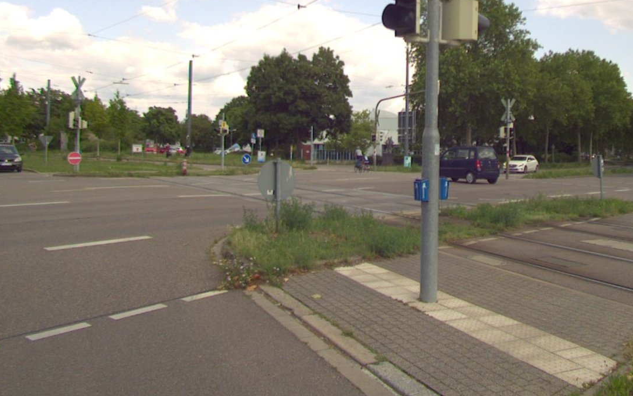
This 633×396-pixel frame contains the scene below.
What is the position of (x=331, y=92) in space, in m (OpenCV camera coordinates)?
(1.89, -12.32, 69.54)

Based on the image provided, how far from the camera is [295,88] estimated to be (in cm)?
6141

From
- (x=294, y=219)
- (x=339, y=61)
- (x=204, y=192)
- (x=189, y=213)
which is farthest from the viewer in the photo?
(x=339, y=61)

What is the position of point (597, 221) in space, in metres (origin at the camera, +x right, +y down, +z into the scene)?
(6.02, 0.49, 12.18)

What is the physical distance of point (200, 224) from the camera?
436 inches

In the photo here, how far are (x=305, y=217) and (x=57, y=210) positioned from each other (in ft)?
23.7

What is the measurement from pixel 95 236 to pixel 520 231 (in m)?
7.23

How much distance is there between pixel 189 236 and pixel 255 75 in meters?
56.6

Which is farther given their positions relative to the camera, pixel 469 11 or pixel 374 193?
pixel 374 193

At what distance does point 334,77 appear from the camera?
215 ft

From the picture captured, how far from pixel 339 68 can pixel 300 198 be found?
5882 cm

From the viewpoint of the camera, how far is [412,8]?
496cm

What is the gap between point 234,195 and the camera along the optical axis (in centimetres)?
1940

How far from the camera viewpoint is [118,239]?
921 centimetres

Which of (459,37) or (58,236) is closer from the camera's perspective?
(459,37)

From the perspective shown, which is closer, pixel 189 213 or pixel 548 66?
pixel 189 213

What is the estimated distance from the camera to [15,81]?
4711 centimetres

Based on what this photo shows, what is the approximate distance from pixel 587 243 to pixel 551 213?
14.5 feet

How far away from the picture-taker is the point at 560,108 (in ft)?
205

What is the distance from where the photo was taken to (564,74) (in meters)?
71.7

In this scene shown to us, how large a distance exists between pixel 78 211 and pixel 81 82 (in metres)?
22.1

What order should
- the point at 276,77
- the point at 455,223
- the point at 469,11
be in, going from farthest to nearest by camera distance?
1. the point at 276,77
2. the point at 455,223
3. the point at 469,11

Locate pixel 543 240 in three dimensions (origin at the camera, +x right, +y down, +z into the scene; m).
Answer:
(3.74, 0.68, 9.44)
